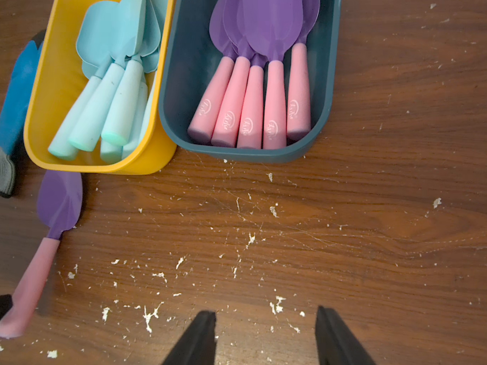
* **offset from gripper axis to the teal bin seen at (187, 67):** Left by 8.1 centimeters, up by 8.3 centimeters
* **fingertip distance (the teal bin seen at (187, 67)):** 25.9 centimeters
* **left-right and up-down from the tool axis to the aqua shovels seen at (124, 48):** Left by 16.9 centimeters, up by 10.2 centimeters
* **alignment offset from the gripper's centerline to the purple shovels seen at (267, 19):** Right by 0.8 centimeters, up by 12.7 centimeters
